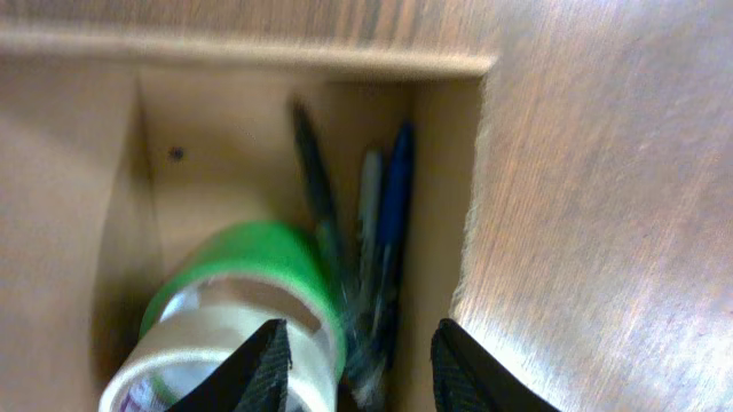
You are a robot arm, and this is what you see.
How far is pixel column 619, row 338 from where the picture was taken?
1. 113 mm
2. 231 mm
2.
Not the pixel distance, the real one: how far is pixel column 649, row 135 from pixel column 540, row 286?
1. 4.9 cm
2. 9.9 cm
2.
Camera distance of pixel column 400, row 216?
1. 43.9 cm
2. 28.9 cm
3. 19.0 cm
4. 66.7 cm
3.
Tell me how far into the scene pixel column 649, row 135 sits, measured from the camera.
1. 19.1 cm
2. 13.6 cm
1.
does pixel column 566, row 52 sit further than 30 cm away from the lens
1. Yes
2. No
2.
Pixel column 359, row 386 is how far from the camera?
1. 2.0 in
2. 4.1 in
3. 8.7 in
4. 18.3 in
3.
